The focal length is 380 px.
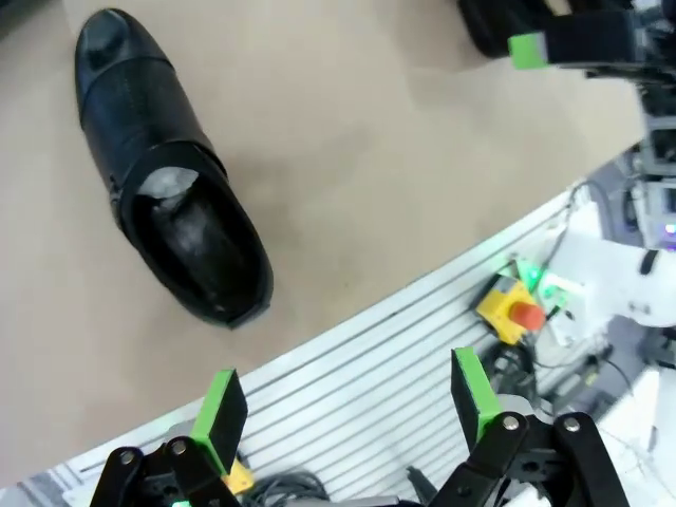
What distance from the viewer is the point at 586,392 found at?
26.91 inches

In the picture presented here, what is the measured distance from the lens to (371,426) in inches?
21.66

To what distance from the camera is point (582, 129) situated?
42.8 cm

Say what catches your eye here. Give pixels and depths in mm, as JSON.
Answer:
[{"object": "red button", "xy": [513, 307], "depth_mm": 518}]

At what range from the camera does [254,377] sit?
0.48 meters

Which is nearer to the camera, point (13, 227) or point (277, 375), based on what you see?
point (13, 227)

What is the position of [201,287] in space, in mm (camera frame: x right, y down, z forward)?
(-88, 18, 232)

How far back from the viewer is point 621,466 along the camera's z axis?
2.271 ft

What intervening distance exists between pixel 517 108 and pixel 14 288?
547 mm

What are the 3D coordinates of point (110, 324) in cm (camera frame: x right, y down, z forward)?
(-19.9, 5.6, 28.7)

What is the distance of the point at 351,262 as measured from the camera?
348 mm

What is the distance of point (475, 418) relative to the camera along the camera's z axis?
0.10 metres

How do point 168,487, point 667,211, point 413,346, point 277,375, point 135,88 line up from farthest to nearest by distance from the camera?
point 667,211 > point 413,346 > point 277,375 > point 135,88 > point 168,487

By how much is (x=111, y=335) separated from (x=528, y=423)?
1.050 feet

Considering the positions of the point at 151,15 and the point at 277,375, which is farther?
the point at 277,375

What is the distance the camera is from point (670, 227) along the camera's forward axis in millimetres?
1830

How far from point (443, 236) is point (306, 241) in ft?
0.46

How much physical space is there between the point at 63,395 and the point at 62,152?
221 mm
